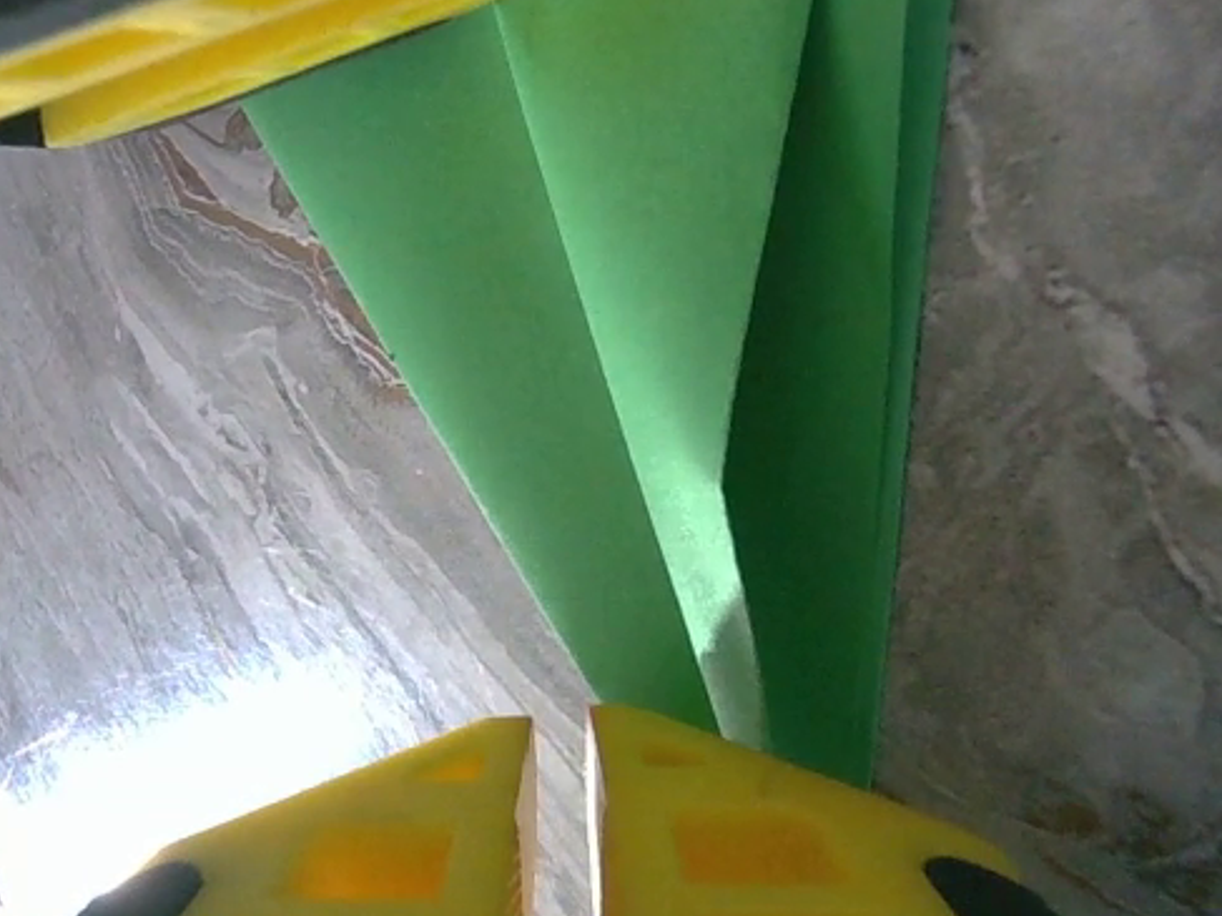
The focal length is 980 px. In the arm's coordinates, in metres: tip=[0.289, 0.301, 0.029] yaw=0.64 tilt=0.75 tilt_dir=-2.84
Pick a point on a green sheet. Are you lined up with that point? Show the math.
Green sheet: pixel (545, 184)
Going straight down, the gripper lands at: (631, 712)
Gap right in the image ≈ -0.008 m
Gap up in the image ≈ 0.053 m
Image right, in the arm's axes = (cos(yaw), sin(yaw)) = (cos(0.64), sin(0.64)) = (0.802, 0.597)
Image up, in the arm's axes = (-sin(yaw), cos(yaw)) = (-0.597, 0.802)
Move = gap right * image right + gap up * image up = -0.008 * (0.802, 0.597) + 0.053 * (-0.597, 0.802) = (-0.038, 0.038) m
Target = tip + move = (0.289, 0.301) + (-0.038, 0.038) = (0.251, 0.339) m
Length of the move = sqrt((-0.038)^2 + 0.038^2) = 0.054 m
Lined up (within 0.02 m)? 0.054 >= 0.02, so no
